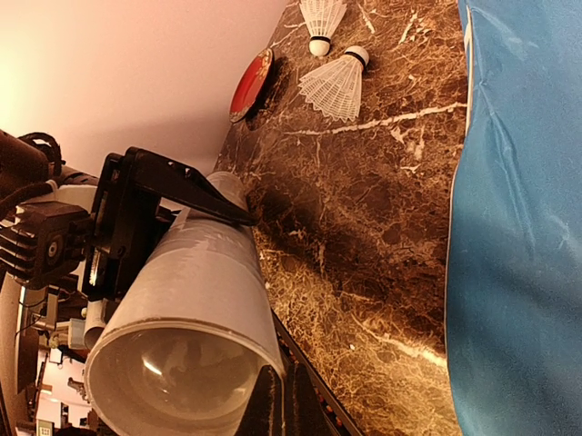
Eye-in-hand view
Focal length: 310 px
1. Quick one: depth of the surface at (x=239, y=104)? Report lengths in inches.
23.1 in or so.
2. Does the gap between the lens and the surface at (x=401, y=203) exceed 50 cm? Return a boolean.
false
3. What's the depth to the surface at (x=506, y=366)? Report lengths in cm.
Depth: 11.1 cm.
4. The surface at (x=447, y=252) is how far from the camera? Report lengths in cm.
I'd estimate 15.9 cm.
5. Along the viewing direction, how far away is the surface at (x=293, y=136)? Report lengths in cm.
I'd estimate 38.1 cm.
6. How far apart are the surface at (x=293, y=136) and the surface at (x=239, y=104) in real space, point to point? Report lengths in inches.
Roughly 10.2 in.
